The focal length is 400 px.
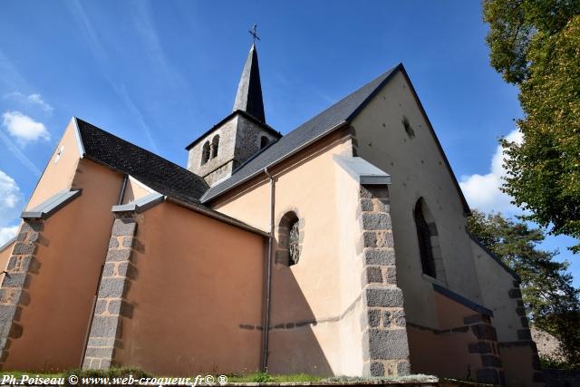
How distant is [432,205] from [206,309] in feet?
21.6

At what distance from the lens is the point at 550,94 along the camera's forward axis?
31.0 feet

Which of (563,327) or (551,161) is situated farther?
(563,327)

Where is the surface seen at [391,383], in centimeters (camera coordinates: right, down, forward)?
(117, 218, 454)

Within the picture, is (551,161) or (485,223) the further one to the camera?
(485,223)

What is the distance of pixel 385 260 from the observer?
6.00 meters

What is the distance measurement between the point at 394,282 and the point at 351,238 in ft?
4.77

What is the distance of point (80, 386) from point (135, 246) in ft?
8.89

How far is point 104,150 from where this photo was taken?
37.7 ft

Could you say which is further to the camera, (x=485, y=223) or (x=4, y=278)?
(x=485, y=223)

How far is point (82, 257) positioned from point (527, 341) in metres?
10.7

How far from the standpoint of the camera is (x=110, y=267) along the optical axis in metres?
6.74

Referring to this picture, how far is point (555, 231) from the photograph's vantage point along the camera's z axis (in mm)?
10500

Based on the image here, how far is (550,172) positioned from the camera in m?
9.96

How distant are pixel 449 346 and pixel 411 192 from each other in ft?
12.2

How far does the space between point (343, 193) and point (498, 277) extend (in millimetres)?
6049

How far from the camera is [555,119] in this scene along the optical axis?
9312 millimetres

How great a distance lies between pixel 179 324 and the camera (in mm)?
7504

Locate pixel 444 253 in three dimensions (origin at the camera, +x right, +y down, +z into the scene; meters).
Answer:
(3.99, 1.54, 10.23)

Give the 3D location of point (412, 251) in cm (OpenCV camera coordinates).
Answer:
(275, 130, 888)

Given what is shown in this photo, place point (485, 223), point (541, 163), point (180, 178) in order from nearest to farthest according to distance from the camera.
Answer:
point (541, 163)
point (180, 178)
point (485, 223)

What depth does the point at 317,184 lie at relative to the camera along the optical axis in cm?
923

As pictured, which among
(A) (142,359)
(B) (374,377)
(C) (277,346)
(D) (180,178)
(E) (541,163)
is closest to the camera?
(B) (374,377)
